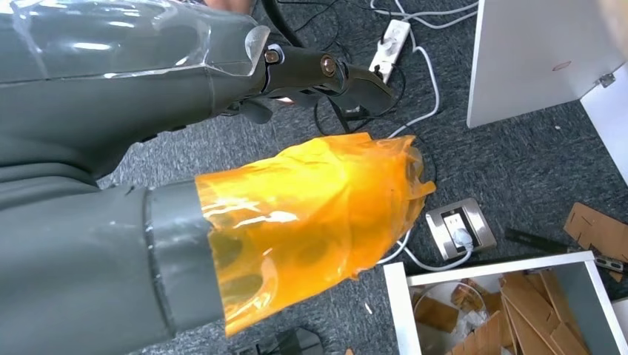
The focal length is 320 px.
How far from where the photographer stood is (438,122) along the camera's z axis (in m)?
0.716
